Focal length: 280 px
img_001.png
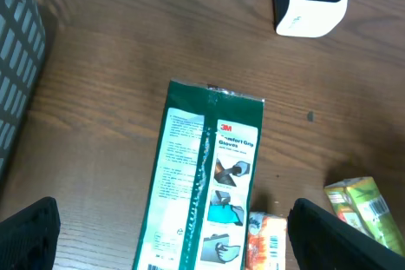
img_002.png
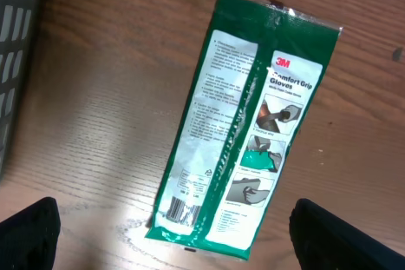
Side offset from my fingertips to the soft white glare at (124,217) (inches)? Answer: 2.4 left
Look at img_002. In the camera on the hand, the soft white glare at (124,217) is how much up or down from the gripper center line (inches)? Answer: 7.9 down
